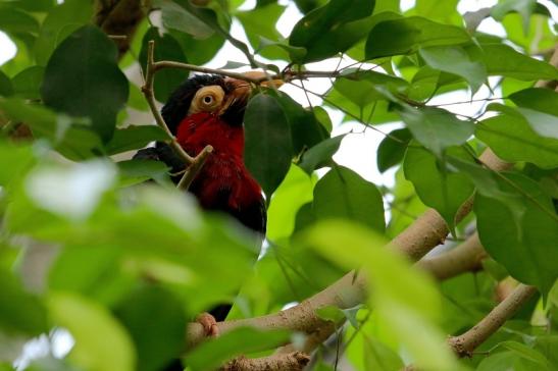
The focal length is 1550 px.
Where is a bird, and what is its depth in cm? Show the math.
Pixel: (225, 161)
Edges: (203, 75), (215, 334)
Span in the image = sqrt((215 - 203)**2 + (334 - 75)**2) = 259 px
Physical span ~ 17.0 cm
Distance = focal length * physical span / span in the image = 1550 * 17.0 / 259 = 101.7 cm
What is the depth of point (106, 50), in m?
0.706
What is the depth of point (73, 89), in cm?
69.1
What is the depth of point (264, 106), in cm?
70.4
